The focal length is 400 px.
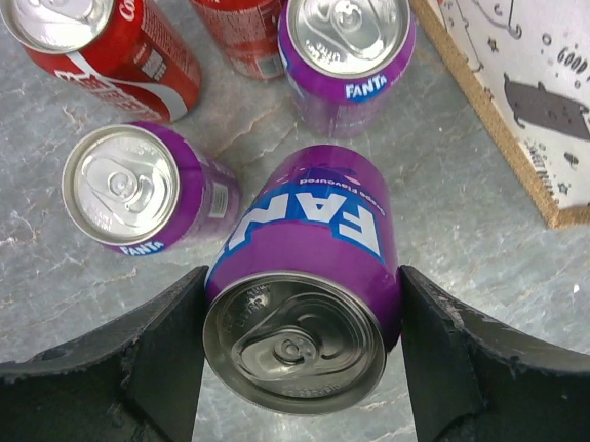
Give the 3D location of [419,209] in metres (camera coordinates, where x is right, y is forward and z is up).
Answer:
(0.089, 0.283, 0.008)

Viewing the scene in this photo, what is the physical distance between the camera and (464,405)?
0.08 m

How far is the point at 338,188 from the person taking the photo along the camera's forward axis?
14.3cm

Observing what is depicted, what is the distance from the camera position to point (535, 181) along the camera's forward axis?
27.2cm

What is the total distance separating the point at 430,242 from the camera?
0.28 meters

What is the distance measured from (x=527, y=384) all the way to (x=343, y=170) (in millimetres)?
115

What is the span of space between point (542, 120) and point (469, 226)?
0.08m

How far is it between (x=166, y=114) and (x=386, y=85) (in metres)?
0.15

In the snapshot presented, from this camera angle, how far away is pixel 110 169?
0.18 metres

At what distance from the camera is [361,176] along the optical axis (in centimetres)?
16.6

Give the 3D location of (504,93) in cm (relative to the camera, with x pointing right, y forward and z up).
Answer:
(13.2, 24.5, 8.0)

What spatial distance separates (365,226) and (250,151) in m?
0.18

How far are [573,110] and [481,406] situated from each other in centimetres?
18.9

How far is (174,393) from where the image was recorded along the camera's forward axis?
3.97 inches

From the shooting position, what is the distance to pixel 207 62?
0.29 metres

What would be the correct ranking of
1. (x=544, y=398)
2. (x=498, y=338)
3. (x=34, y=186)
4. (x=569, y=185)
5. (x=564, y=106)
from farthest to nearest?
(x=34, y=186), (x=569, y=185), (x=564, y=106), (x=498, y=338), (x=544, y=398)

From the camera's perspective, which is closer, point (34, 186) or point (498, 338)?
point (498, 338)

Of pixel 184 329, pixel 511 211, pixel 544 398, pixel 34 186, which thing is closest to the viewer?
pixel 544 398

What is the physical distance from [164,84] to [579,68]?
0.22m

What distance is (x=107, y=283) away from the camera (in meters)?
0.30

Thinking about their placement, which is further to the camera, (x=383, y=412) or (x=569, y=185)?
(x=383, y=412)

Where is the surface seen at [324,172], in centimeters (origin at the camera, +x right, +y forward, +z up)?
(1.2, 15.6, 1.9)

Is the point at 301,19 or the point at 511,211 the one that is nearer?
the point at 301,19
